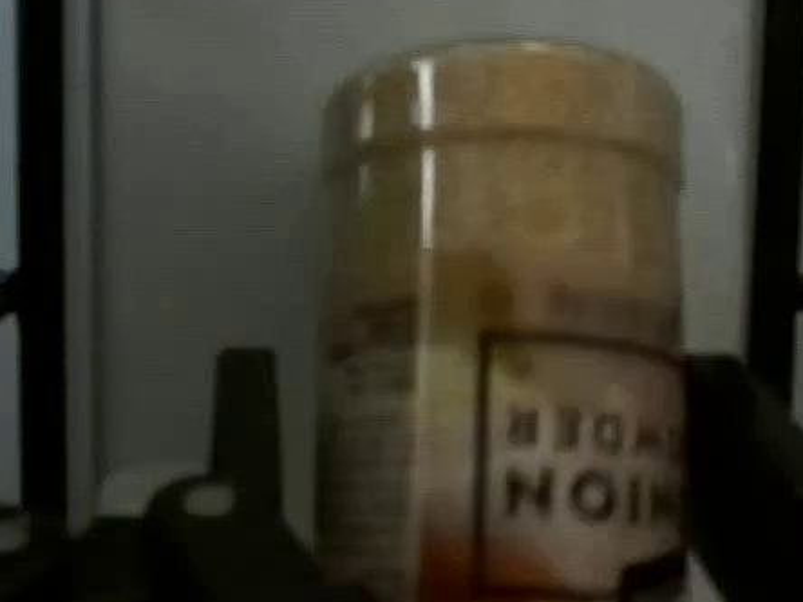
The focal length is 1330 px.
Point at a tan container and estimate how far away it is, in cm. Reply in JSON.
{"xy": [501, 143], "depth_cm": 14.5}
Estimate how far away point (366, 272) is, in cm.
15.0
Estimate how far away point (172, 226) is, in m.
0.193
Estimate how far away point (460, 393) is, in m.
0.141
